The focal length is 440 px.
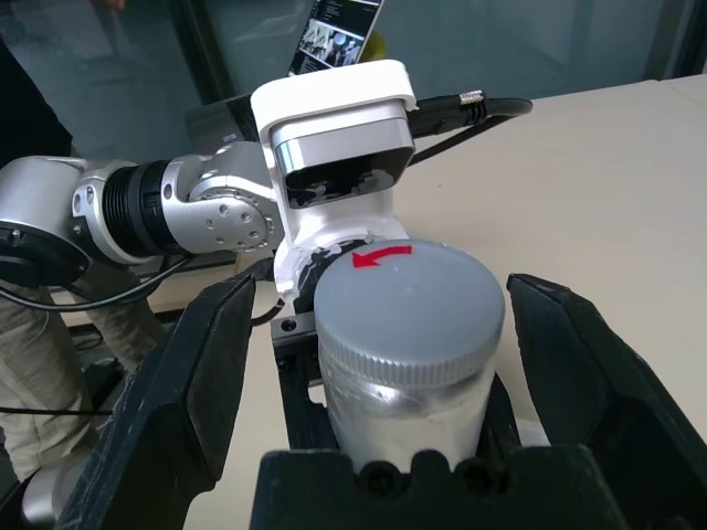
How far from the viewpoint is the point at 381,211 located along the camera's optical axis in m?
0.179

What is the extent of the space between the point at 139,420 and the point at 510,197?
1.590 feet

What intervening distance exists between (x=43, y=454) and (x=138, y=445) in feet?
2.600

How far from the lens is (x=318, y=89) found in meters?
0.132

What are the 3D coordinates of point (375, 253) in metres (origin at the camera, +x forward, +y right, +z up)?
(0.129, 0.009, 0.003)

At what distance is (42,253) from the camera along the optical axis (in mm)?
259

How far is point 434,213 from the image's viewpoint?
486 mm

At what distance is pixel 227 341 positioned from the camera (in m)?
0.099

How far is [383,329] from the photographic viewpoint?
103mm

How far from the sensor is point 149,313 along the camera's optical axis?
3.261ft

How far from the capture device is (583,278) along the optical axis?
369mm

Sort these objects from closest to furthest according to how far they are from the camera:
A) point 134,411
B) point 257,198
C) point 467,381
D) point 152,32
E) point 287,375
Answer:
point 134,411 < point 467,381 < point 287,375 < point 257,198 < point 152,32

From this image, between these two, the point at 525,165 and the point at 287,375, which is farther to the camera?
the point at 525,165

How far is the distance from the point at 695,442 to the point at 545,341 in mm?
37

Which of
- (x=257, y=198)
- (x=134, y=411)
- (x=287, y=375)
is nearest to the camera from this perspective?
(x=134, y=411)

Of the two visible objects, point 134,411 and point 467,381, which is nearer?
point 134,411

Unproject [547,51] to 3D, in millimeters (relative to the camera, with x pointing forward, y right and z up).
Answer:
(1043, 497, 519)

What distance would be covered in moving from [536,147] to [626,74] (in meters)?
0.774

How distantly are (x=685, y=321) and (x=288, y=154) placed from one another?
337 millimetres

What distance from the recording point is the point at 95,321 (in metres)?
0.913

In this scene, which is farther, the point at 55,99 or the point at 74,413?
the point at 55,99

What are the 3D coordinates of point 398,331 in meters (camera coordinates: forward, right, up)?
(0.102, 0.013, -0.016)

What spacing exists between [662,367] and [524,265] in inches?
5.31
